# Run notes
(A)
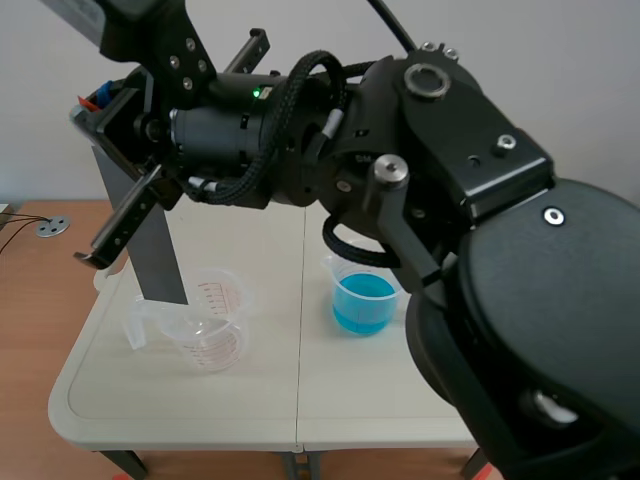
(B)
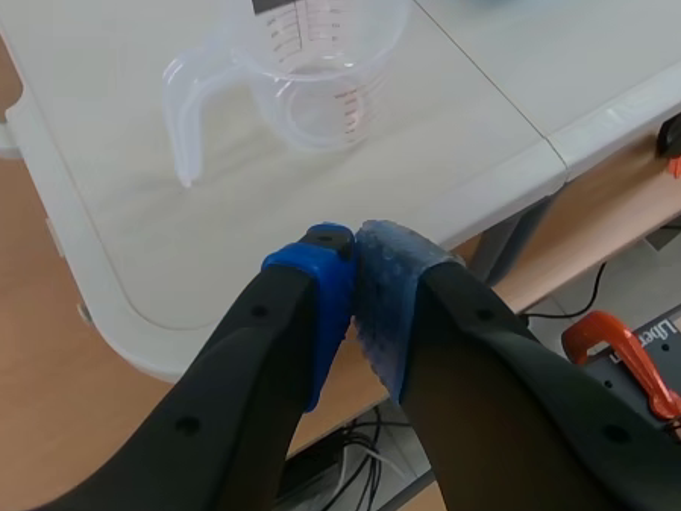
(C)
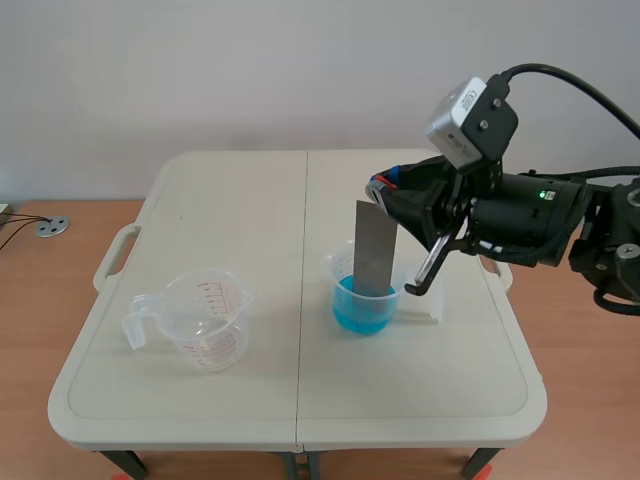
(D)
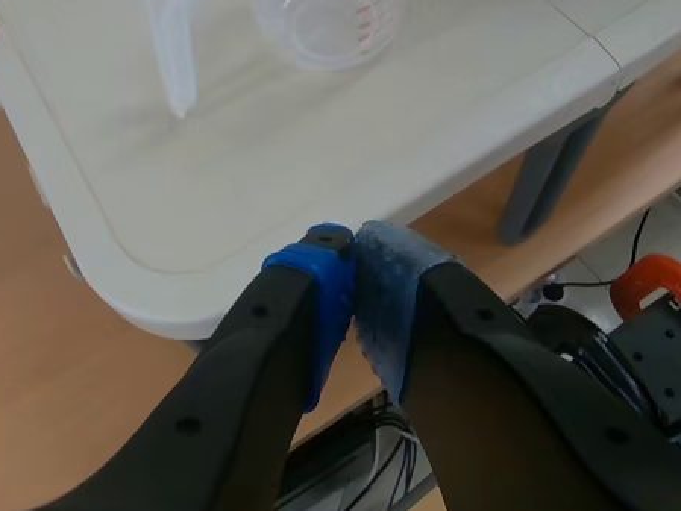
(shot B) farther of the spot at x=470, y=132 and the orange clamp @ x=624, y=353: the orange clamp @ x=624, y=353
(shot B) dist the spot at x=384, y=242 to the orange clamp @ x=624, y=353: 17.3 in
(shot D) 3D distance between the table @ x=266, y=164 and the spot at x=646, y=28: 7.9 in
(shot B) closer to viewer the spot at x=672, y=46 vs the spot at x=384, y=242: the spot at x=384, y=242
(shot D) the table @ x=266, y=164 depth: 11.3 in
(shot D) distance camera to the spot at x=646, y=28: 11.9 in
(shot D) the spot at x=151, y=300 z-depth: 10.3 in
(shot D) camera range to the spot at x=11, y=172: 21.7 in
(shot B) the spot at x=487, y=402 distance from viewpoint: 3.3 in
